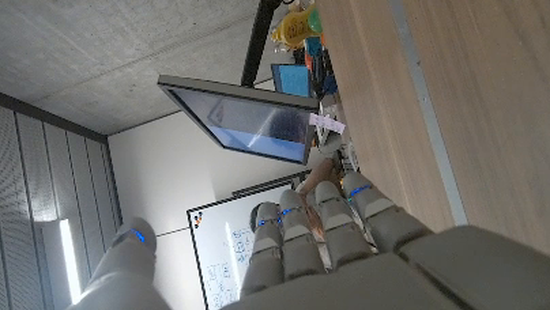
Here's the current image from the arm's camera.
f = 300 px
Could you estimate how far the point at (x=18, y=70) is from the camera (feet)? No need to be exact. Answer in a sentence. The camera sees the point at (x=18, y=70) at a depth of 5ft.
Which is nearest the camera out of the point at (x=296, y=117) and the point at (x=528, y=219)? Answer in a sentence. Between the point at (x=528, y=219) and the point at (x=296, y=117), the nearer to the camera turns out to be the point at (x=528, y=219).
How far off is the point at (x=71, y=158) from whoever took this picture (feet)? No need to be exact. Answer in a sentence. Measured from the camera, the point at (x=71, y=158) is 6ft away.
